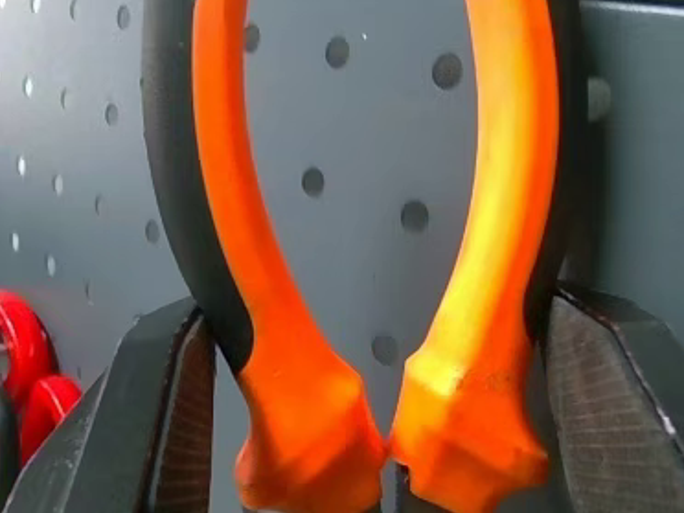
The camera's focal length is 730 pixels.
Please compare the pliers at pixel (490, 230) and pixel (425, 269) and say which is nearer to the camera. The pliers at pixel (490, 230)
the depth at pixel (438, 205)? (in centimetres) 11.9 centimetres
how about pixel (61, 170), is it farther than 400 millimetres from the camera No
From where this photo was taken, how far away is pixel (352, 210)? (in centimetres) 13.1 centimetres
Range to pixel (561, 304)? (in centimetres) 9.1 centimetres
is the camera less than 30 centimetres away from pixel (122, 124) Yes
